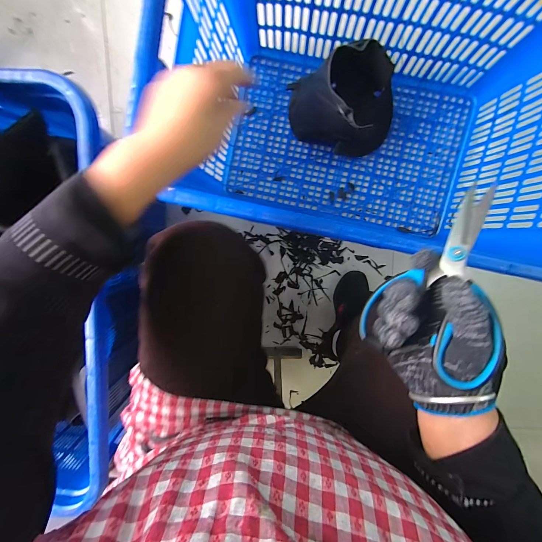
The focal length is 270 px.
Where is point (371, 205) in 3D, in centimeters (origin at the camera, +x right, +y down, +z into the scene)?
(28.5, -18.4, 75.0)

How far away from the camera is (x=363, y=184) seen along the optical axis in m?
0.745

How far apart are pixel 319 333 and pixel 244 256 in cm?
50.5

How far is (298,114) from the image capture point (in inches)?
25.49

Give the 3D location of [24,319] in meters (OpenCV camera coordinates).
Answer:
(-0.215, 0.043, 0.232)

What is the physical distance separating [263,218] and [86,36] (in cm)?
85.1

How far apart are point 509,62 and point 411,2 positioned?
10.45 inches

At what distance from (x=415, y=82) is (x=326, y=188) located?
1.151 feet

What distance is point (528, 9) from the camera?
19.35 inches

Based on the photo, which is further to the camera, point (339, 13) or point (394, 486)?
point (339, 13)

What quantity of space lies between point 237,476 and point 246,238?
0.655 metres

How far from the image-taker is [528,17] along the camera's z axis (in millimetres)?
501

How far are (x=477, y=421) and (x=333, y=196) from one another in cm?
61.4

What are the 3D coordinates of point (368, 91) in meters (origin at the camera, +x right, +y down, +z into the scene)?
(0.224, -0.411, 0.609)

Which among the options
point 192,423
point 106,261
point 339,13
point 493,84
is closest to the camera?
point 106,261

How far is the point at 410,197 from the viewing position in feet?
2.424

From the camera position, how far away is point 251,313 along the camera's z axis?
0.406 meters

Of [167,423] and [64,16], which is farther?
[64,16]

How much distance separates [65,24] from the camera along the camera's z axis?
760 millimetres

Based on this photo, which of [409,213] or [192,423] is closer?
[192,423]

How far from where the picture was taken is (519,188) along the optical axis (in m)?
0.541

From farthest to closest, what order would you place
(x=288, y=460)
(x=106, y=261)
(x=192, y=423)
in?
(x=192, y=423)
(x=106, y=261)
(x=288, y=460)

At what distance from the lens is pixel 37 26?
76.3cm
